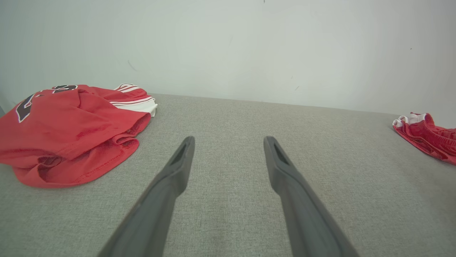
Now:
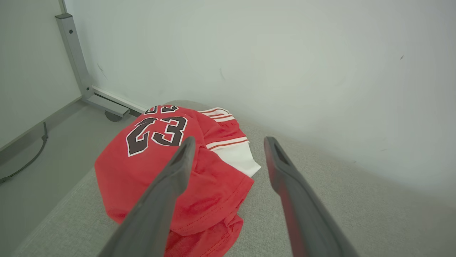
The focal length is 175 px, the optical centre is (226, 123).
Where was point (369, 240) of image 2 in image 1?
[268, 131]
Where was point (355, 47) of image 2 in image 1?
[223, 8]
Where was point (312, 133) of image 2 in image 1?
[232, 95]
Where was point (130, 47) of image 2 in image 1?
[40, 72]
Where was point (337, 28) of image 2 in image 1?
out of view
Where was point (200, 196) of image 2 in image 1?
[86, 126]
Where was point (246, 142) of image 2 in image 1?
[152, 100]
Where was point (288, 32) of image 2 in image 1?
[168, 12]
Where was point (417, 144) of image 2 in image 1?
[312, 72]
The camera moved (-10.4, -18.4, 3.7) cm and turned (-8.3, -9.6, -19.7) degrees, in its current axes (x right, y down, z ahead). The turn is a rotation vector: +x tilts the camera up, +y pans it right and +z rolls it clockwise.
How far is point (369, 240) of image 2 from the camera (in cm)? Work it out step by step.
Same point in image 1: (268, 131)
Lens distortion: too large to triangulate
Depth: about 26.9 cm
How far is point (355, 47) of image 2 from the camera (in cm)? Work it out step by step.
Same point in image 1: (223, 8)
Lens distortion: small
Without the rotation = (223, 8) rotated by (8.3, 9.6, 19.7) degrees = (303, -24)
Disparity in y = -24 - 47 = -71 px
Pixels from centre = -24 - 123 = -147 px
Depth = (focal length * move down - pixels from centre * move ahead) / disparity = (175 * (-18.4) - (-147) * 3.7) / (-71) = (-3220 - (-543.9)) / (-71) = -2676.1 / (-71) = 37.7 cm
